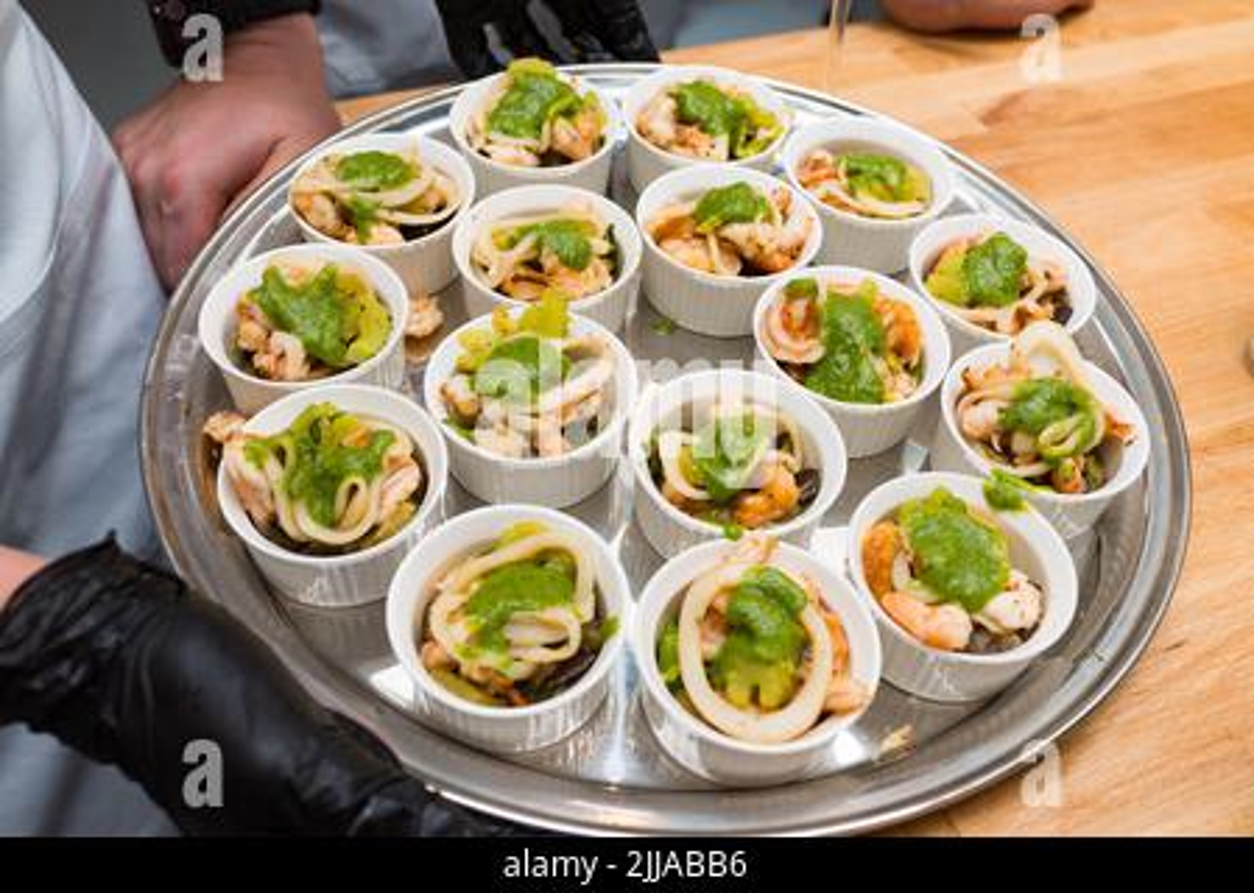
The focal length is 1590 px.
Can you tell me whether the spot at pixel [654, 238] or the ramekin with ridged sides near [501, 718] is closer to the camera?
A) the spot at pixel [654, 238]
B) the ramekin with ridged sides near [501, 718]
B)

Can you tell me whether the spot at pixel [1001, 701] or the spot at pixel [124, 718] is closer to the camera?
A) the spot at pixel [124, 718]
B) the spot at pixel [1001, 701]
A)

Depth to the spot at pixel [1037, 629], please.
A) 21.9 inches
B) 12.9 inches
A)

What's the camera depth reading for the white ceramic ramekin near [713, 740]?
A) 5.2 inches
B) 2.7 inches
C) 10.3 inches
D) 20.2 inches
D)

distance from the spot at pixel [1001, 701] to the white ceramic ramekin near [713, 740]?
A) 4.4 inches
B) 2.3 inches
A)

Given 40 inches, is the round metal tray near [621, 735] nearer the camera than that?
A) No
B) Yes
B)

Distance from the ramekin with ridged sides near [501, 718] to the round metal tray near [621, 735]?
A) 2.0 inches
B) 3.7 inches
A)

